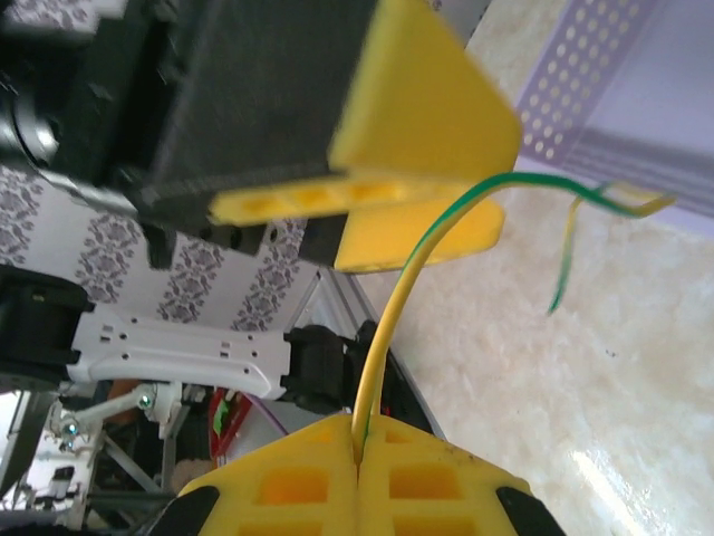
front-most of pixel (131, 93), pixel (661, 401) = pixel (131, 93)
depth to pixel (436, 142) = 3.0 in
range to pixel (632, 413) = 12.1 in
camera range to pixel (160, 26) = 3.6 in
depth reading for pixel (81, 516) = 110.7 in
lens-to-pixel (40, 497) distance = 120.3 in
